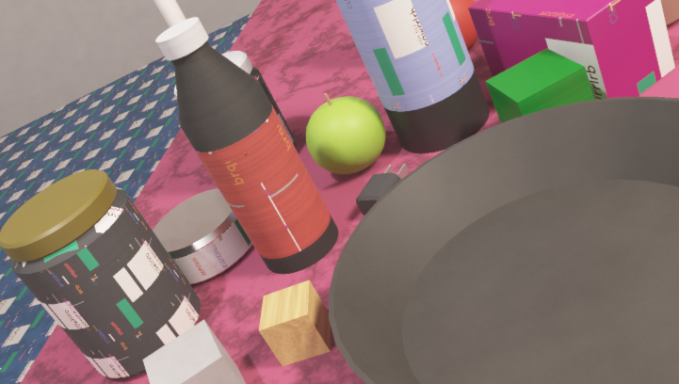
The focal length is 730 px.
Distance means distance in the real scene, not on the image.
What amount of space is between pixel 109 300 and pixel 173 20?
38.4 cm

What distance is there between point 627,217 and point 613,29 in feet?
0.466

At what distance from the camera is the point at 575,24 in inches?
19.02

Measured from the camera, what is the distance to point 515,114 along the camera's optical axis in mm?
493

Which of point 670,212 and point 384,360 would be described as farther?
point 670,212

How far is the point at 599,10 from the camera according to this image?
1.563 feet

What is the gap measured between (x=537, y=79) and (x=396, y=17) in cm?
10.5

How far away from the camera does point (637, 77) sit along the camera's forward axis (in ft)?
1.669

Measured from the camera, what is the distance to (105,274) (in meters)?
0.452

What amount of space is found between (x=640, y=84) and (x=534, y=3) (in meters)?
0.093

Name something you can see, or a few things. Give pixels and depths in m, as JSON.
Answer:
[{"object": "bottle", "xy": [248, 152], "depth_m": 0.467}, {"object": "cube", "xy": [198, 378], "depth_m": 0.400}, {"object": "block", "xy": [295, 324], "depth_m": 0.422}, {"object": "can", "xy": [203, 237], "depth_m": 0.538}]

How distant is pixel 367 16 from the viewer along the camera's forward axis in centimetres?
51.5

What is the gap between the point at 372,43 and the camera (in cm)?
52.9

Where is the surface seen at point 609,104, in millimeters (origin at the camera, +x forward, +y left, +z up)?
(441, -161, 52)

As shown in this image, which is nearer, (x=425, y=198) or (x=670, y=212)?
(x=670, y=212)

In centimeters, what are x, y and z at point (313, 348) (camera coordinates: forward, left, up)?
(43.2, 1.6, -9.3)

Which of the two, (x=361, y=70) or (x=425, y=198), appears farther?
(x=361, y=70)

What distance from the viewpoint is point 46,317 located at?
203.3cm
